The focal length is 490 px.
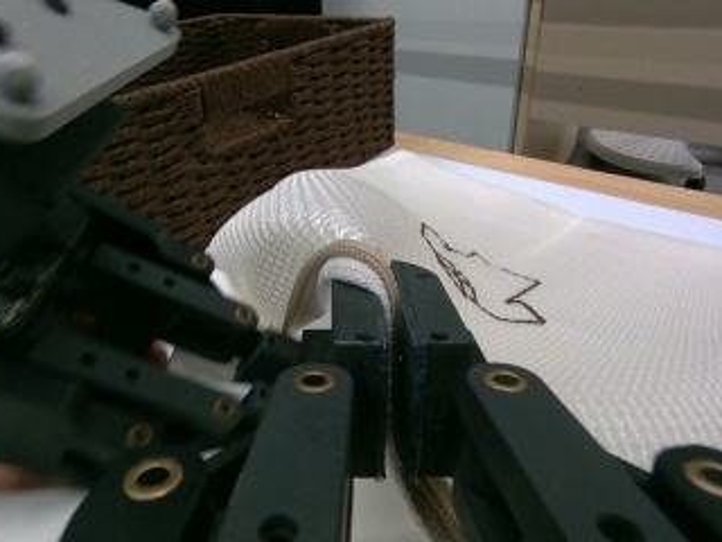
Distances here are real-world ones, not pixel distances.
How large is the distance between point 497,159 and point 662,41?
3.186ft

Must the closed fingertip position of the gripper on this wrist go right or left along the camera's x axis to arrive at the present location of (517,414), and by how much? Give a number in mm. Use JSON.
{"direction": "right", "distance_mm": 21}

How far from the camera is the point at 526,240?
13.21 inches

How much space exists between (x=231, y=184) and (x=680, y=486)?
324mm

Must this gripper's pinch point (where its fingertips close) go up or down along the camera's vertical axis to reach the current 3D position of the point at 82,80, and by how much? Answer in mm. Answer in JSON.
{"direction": "up", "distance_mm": 32}

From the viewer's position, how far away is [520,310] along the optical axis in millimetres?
272

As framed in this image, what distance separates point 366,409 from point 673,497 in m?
0.052

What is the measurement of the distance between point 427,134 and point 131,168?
1406mm

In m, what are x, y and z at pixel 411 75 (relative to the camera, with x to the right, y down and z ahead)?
(0.159, -0.614, 1.549)

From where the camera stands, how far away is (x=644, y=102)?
1.219 metres

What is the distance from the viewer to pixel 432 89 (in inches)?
60.01

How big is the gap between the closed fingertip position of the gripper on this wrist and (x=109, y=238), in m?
0.071

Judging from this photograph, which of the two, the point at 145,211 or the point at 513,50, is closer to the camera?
the point at 145,211

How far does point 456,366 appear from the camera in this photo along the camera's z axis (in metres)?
0.095

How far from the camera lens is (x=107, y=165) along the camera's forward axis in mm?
273

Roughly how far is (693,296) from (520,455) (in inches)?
10.49

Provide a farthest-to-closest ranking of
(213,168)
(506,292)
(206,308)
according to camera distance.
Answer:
(213,168) > (506,292) > (206,308)

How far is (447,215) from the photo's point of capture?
36.3 centimetres

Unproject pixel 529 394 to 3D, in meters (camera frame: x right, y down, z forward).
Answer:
(0.028, 0.021, 0.083)

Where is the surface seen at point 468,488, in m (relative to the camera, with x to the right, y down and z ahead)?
(0.019, 0.039, 0.088)

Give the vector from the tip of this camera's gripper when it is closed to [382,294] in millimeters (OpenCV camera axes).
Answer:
(2, -1, 5)

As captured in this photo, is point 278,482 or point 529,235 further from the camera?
point 529,235

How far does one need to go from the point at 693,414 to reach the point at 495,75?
1.348 metres

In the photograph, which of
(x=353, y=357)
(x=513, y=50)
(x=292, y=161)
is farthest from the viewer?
(x=513, y=50)

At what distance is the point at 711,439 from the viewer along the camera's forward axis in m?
0.197

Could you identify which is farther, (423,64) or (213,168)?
(423,64)

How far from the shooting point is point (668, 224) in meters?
0.347
